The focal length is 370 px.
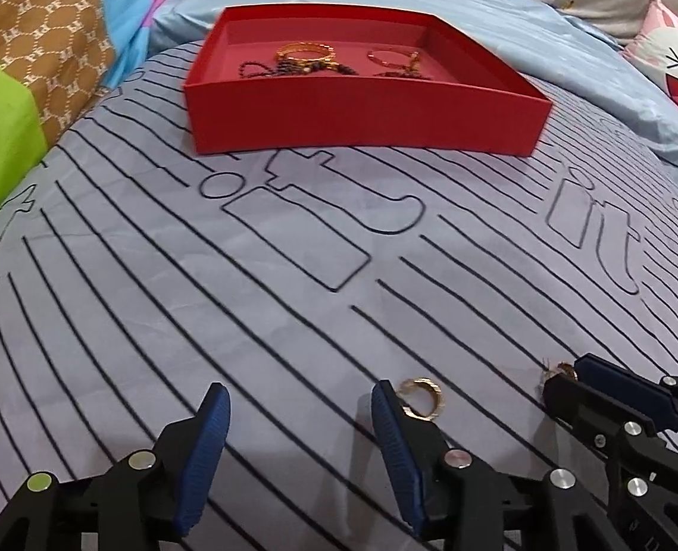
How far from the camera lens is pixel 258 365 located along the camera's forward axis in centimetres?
13.4

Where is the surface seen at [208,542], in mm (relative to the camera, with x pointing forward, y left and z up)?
(92, 41, -89)

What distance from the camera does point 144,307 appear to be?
0.142 m

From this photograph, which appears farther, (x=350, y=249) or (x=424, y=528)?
(x=350, y=249)

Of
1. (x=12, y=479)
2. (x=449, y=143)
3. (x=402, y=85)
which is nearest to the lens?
(x=12, y=479)

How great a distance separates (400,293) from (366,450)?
0.069 m

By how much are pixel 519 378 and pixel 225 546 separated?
0.433ft

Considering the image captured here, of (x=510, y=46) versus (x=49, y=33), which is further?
(x=510, y=46)

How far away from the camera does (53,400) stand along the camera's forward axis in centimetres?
11.0

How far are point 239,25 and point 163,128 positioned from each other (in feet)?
0.660

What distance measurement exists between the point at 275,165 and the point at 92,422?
166 millimetres

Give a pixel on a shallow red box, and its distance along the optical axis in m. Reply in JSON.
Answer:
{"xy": [358, 113], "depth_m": 0.202}

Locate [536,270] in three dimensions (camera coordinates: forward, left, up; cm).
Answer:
(17.6, -10.6, 0.4)

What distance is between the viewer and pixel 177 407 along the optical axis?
119 mm

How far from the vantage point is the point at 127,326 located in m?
0.135

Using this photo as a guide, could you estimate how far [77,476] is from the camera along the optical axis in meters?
0.095

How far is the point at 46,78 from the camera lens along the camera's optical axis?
0.640ft

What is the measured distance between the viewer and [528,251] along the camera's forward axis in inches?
7.23
